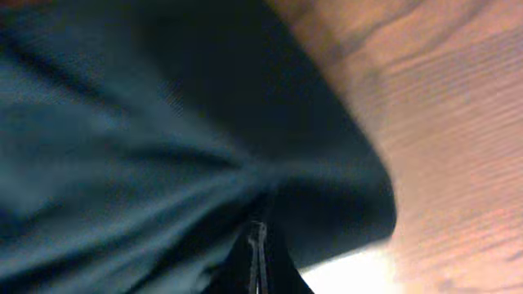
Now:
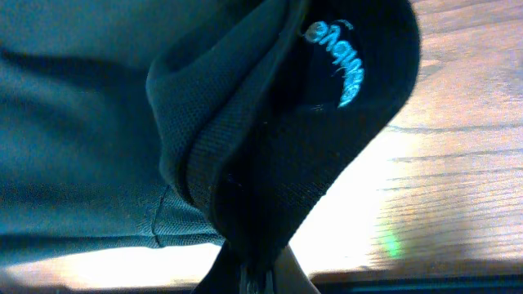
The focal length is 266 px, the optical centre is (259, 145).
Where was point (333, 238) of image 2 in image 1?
out of view
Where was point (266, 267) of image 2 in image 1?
on the gripper
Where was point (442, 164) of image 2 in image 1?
out of view
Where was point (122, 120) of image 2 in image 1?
out of view
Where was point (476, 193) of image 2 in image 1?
out of view
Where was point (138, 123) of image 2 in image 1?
out of view
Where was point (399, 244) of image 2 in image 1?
out of view
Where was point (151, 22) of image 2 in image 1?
out of view
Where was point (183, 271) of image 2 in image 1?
out of view
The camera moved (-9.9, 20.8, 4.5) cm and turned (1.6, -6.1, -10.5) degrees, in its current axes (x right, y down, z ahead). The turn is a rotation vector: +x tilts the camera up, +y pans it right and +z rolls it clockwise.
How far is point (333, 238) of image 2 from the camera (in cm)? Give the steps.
Same point in image 1: out of view, so can't triangulate
Estimated depth ≈ 24.6 cm
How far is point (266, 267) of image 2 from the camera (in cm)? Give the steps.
Same point in image 1: it moves with the camera, so can't triangulate
Estimated depth ≈ 6.3 cm
